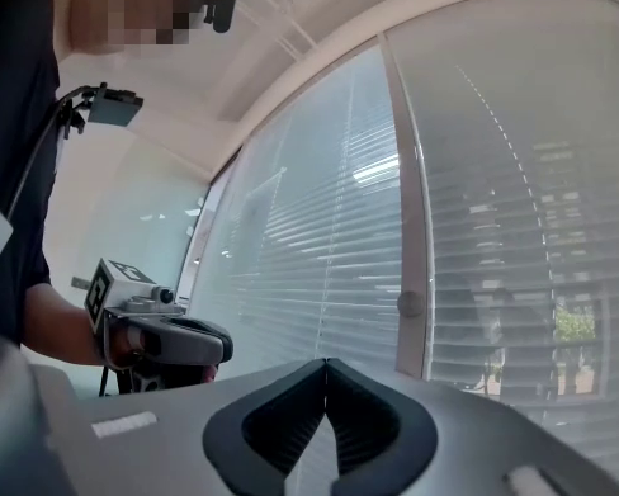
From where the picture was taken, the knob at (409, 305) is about 0.21 meters away.
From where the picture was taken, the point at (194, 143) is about 1.73 meters away.
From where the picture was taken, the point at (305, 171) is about 0.54 meters away.
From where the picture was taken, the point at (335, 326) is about 0.30 meters away.
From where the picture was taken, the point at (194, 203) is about 1.66 meters away.
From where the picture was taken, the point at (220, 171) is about 1.69 meters away.
